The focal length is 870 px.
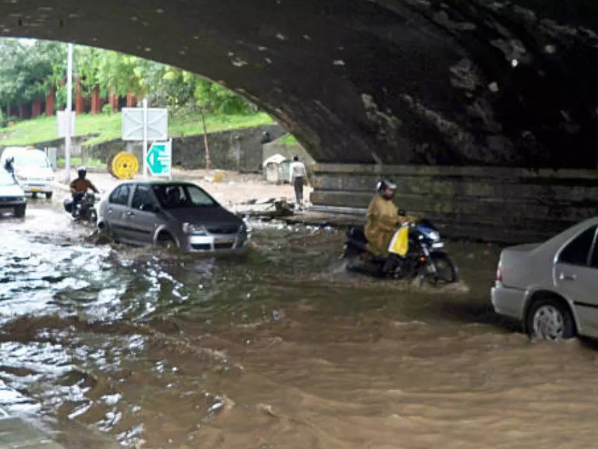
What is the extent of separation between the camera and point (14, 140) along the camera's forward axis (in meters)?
66.8

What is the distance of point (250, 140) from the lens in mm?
46173

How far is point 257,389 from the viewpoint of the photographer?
7335 mm

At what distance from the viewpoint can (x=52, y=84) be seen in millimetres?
72270

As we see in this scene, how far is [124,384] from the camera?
7.54 meters

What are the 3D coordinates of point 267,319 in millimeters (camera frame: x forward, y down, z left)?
(10671, 1170, 389)

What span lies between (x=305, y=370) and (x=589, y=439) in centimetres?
287

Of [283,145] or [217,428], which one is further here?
[283,145]

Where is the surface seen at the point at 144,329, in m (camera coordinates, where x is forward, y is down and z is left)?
(10.05, 1.21, 1.80)

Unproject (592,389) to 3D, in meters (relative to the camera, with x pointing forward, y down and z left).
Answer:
(7.15, 1.36, -2.41)

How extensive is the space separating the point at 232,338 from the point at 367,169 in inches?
595

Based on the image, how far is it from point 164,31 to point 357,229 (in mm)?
7902

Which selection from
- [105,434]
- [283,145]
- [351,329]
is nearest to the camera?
[105,434]

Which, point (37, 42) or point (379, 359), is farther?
point (37, 42)

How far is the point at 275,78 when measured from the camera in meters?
22.2

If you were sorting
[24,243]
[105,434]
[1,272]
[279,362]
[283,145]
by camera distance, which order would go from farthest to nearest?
[283,145], [24,243], [1,272], [279,362], [105,434]

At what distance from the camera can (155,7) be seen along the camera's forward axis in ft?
55.3

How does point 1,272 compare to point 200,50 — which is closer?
point 1,272

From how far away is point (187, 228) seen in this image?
16.1 metres

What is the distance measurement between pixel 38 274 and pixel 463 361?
8744 millimetres

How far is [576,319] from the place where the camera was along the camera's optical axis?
27.5 ft

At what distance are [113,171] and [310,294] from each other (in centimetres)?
1322

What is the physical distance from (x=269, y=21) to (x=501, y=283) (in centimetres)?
938
